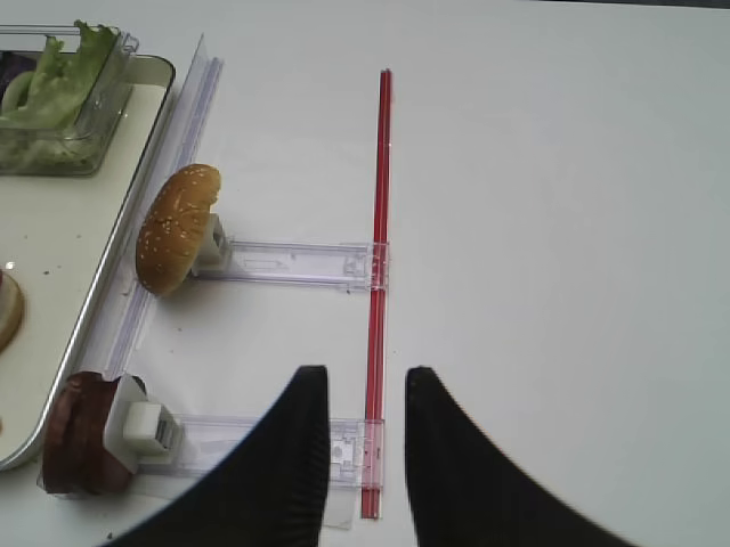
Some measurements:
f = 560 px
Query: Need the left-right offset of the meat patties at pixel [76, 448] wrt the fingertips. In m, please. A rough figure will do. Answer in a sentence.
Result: Compared with the fingertips, the meat patties at pixel [76, 448] sits off to the side by 0.14 m to the left.
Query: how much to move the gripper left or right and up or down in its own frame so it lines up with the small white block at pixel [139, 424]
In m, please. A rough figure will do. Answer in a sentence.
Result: Aligning the claw with the small white block at pixel [139, 424] in the tool frame takes 0.12 m to the left and 0.11 m down.
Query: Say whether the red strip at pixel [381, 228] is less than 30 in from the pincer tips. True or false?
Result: true
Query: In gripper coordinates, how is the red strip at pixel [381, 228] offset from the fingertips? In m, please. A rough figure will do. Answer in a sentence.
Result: Measured from the fingertips in the tool frame, the red strip at pixel [381, 228] lies 0.01 m to the right, 0.06 m down and 0.31 m forward.
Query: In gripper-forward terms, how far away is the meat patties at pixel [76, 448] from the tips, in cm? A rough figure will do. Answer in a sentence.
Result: Measured along the approach axis, the fingertips are short of the meat patties at pixel [76, 448] by 12 cm.
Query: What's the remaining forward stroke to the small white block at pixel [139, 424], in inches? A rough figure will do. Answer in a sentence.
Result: In the pointing direction, the distance still to close between the jaws and the small white block at pixel [139, 424] is 5 in.
